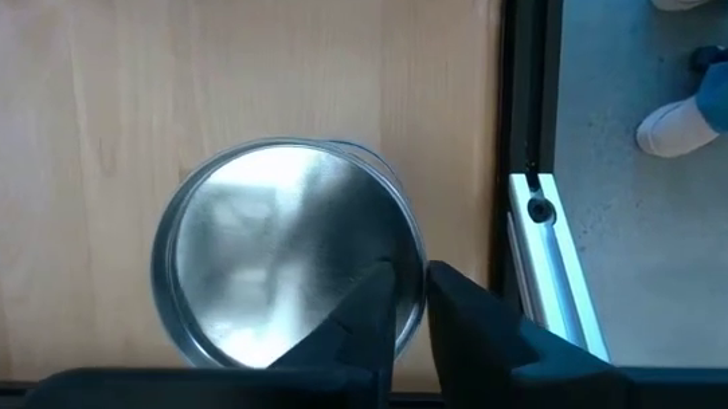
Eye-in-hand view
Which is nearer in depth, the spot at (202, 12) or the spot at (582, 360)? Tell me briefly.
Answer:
The closer one is the spot at (582, 360).
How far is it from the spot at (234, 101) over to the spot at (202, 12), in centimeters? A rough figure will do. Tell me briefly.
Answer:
That's roughly 4 centimetres.
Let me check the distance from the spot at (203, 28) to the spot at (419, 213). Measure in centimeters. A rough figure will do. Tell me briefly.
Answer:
That's roughly 13 centimetres.
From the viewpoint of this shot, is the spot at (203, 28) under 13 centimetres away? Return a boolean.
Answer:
false
